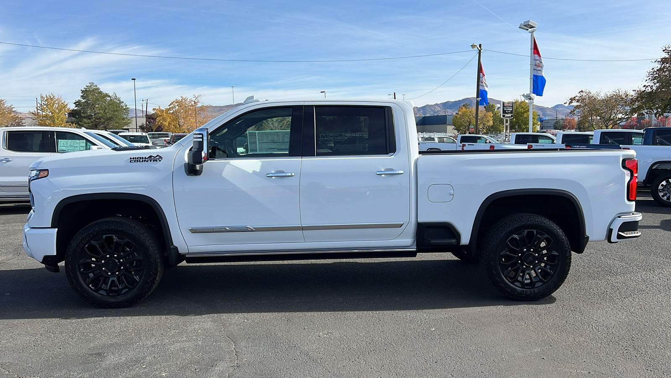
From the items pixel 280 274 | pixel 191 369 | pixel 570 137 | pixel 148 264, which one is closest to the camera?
pixel 191 369

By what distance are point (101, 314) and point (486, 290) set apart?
3773mm

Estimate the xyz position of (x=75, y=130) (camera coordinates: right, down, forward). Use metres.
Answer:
(-5.68, -1.28, 11.27)

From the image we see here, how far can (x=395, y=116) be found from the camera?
4965 mm

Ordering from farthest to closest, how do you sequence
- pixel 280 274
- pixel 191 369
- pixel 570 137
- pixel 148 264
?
1. pixel 570 137
2. pixel 280 274
3. pixel 148 264
4. pixel 191 369

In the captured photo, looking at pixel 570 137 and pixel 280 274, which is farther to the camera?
pixel 570 137

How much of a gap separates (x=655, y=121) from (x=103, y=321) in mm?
60292

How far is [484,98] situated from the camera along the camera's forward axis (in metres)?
30.7

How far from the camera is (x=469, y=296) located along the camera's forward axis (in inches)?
203

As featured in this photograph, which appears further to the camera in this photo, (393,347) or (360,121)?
(360,121)

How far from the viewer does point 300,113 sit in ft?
16.2

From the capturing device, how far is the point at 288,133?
4.90 meters

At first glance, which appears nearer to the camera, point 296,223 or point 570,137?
point 296,223

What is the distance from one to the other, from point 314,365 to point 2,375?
213 cm

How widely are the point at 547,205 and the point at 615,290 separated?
1149 millimetres

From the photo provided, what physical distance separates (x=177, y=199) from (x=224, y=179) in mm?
475

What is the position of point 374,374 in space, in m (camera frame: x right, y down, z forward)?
(0.27, 1.25, 3.49)

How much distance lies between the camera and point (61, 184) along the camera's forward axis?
15.3 feet

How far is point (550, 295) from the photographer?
16.8 ft

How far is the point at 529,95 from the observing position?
24094 millimetres

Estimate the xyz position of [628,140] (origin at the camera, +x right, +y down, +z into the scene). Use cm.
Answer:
(796, -133, 1403)

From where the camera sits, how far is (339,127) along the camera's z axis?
16.2 feet

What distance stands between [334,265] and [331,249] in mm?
1670
